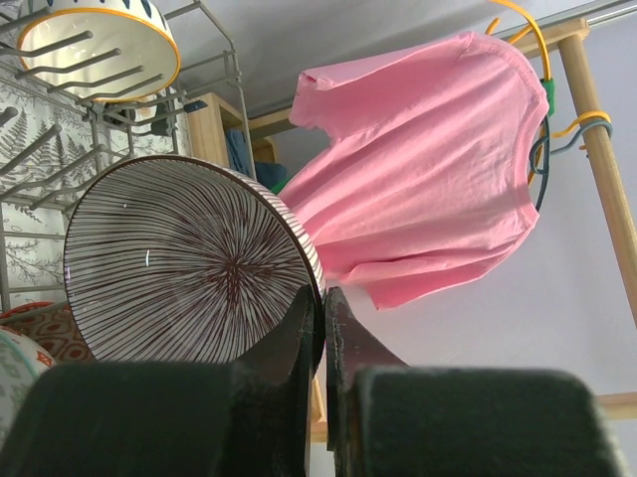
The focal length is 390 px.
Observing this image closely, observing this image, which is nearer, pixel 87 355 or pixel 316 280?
pixel 316 280

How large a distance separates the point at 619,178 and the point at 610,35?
0.903ft

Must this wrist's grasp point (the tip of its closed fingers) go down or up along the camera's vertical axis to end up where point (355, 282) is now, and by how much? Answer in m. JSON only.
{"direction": "down", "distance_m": 0.052}

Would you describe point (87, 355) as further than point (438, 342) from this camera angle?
No

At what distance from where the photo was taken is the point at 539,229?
653 mm

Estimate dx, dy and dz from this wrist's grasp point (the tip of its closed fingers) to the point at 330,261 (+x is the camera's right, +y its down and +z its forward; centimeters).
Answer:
(1.7, 1.5, 55.8)

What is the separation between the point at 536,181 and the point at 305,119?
36.3 cm

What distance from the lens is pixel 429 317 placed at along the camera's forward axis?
70.3cm

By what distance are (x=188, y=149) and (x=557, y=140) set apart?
53.7cm

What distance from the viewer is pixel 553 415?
0.103 ft

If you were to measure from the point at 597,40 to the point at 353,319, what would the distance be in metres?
0.769

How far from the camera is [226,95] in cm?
66.1

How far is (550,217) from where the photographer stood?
648mm

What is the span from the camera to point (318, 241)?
680mm

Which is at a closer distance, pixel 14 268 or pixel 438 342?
pixel 14 268

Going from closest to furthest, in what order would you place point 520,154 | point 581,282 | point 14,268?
point 14,268 → point 520,154 → point 581,282

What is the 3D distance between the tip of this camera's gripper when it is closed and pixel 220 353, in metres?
0.063

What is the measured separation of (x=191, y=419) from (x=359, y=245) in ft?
2.156

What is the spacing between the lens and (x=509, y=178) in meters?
0.559

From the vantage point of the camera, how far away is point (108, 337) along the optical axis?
0.169 meters

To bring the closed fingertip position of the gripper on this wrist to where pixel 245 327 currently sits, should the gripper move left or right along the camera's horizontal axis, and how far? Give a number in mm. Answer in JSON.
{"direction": "left", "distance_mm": 35}

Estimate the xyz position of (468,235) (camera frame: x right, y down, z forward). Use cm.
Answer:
(23.7, -1.3, 63.1)

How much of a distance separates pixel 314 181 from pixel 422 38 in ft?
1.093

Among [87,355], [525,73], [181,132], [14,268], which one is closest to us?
[87,355]

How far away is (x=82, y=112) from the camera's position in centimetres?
37.3

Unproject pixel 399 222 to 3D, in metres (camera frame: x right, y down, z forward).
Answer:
(0.126, -0.034, 0.635)

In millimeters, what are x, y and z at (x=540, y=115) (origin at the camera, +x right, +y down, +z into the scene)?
(283, -165, 499)
